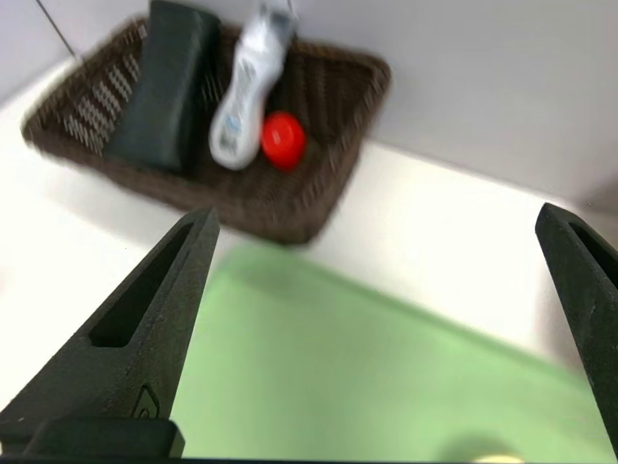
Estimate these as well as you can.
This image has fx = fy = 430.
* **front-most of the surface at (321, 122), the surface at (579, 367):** The surface at (579, 367)
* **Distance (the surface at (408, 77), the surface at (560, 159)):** 6.1 inches
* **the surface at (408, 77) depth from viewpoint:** 15.2 inches
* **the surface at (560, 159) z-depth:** 14.4 inches
